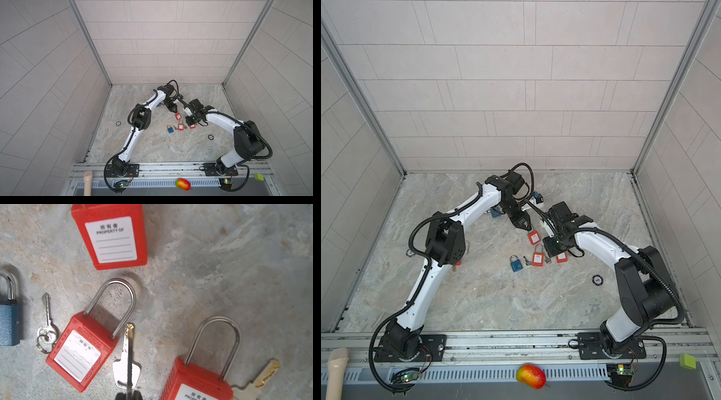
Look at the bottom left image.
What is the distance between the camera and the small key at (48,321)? Roughly 14.6 centimeters.
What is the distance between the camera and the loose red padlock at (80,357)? Roughly 13.1 centimeters.
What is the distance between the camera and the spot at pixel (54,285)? Roughly 14.3 centimeters.
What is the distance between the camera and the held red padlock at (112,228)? Roughly 10.6 centimeters.
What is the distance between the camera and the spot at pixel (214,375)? Roughly 14.6 centimeters.
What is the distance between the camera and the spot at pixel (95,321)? Roughly 14.1 centimeters.
